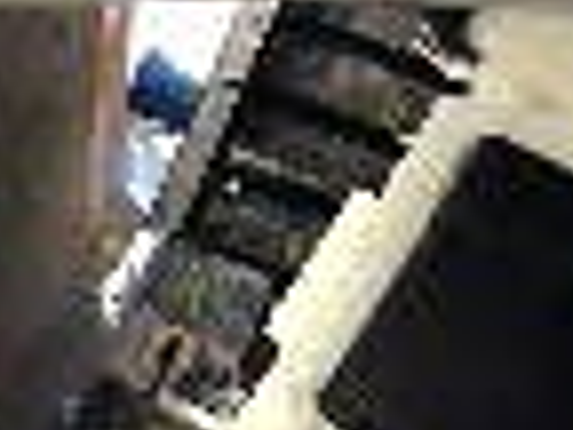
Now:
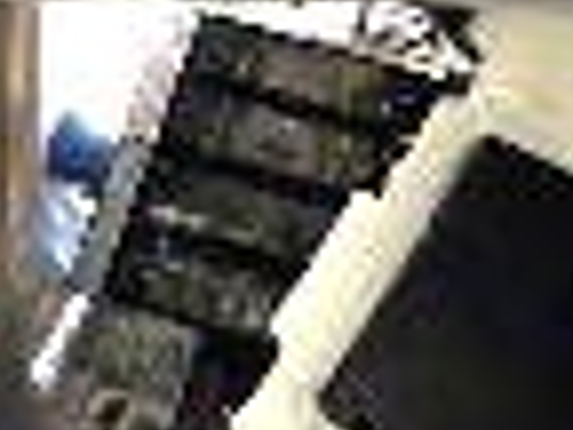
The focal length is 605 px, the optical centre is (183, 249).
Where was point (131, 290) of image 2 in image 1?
[205, 231]
